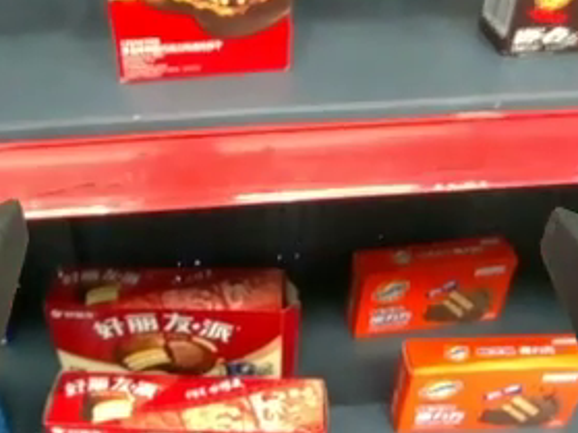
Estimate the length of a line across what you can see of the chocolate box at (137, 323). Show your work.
Actual size ≈ 24.4 cm
Edge pixels: (48, 323), (297, 323)
Size in the image = 297 - 48 = 249 px
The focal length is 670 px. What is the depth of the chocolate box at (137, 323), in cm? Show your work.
Distance from the camera = focal length · actual size / size in the image = 670 · 24.4 / 249 = 65.7 cm
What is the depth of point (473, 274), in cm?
70.2
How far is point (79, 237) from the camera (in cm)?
74.9
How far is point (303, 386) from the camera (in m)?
0.565
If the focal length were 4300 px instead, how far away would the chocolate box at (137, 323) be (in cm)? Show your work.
Distance from the camera = focal length · actual size / size in the image = 4300 · 24.4 / 249 = 421.4 cm
